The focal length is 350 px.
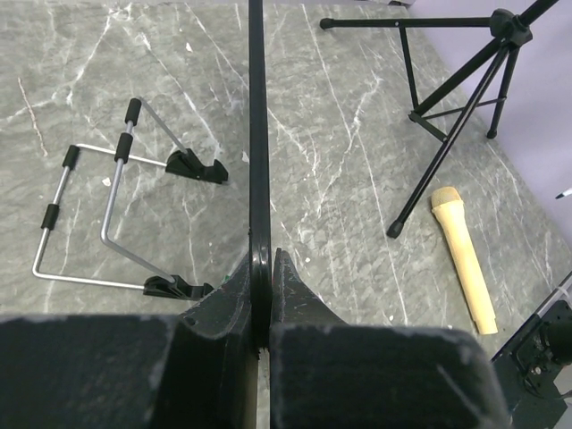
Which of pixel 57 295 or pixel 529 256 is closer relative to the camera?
pixel 57 295

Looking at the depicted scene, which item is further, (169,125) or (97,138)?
(169,125)

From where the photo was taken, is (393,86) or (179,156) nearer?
(179,156)

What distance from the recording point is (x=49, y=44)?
0.429m

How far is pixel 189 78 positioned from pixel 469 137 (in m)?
0.581

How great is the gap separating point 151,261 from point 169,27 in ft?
1.184

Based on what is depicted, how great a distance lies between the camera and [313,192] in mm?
507

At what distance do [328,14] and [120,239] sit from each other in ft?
1.979

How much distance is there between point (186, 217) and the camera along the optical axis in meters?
0.415

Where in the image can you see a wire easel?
[112, 197]

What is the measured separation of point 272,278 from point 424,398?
0.078 m

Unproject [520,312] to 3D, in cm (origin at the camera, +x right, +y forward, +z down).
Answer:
(40.1, 58.8, 16.2)

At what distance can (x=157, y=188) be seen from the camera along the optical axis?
0.414 m

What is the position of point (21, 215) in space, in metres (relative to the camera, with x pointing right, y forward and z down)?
(-0.262, 0.345, -0.001)

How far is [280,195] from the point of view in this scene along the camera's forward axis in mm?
481

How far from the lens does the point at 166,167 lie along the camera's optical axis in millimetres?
419

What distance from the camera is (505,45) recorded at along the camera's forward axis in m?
0.467

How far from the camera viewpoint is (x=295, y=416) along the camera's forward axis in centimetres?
2.9
